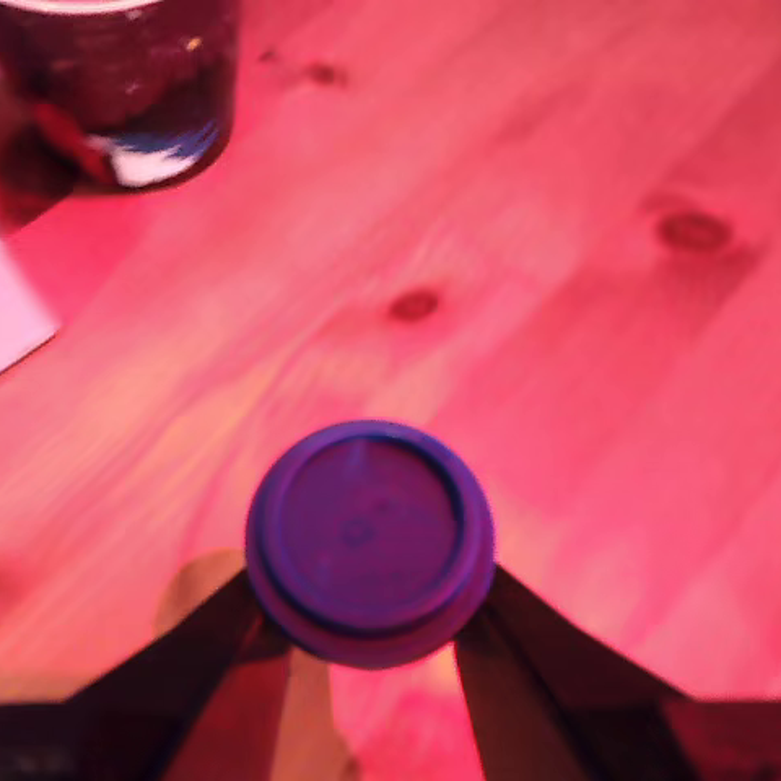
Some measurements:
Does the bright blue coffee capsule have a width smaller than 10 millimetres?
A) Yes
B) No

B

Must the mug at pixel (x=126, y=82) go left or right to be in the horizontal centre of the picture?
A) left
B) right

B

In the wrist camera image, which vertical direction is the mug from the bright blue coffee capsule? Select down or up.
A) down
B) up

B

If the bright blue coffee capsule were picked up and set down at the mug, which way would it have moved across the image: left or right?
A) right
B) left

B

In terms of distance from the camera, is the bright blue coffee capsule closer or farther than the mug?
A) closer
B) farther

A

